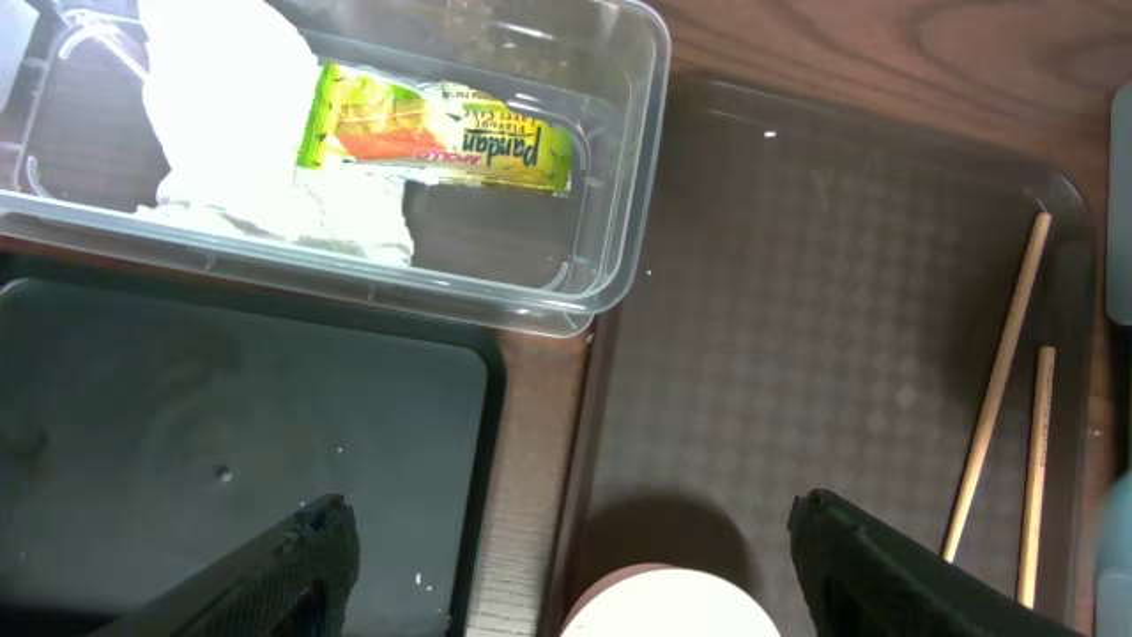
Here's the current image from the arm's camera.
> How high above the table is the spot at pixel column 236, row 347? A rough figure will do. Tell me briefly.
It's 0 cm up.
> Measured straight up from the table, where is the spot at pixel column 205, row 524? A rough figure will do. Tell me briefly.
Its height is 0 cm.
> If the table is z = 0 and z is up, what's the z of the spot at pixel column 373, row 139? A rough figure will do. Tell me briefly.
It's 3 cm up.
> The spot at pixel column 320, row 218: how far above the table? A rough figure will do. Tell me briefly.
Its height is 2 cm.
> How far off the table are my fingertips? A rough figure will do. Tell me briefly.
I'd estimate 22 cm.
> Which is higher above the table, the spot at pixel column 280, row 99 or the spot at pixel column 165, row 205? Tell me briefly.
It's the spot at pixel column 280, row 99.
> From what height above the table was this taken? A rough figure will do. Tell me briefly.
The camera is at 32 cm.
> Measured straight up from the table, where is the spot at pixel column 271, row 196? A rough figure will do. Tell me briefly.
It's 3 cm up.
